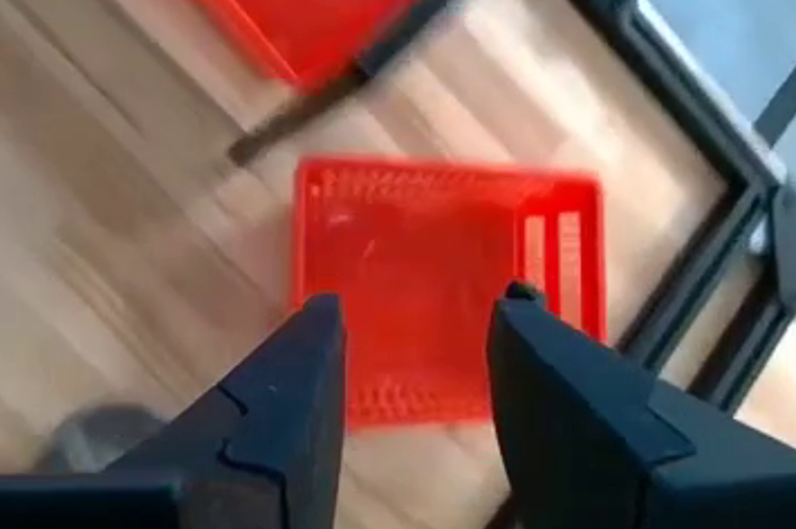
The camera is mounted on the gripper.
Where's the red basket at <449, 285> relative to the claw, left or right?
The answer is right.
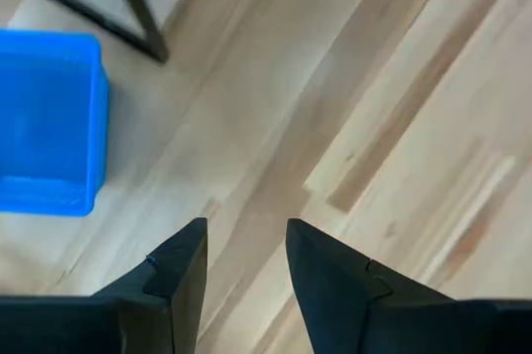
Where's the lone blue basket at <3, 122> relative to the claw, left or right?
The answer is left.
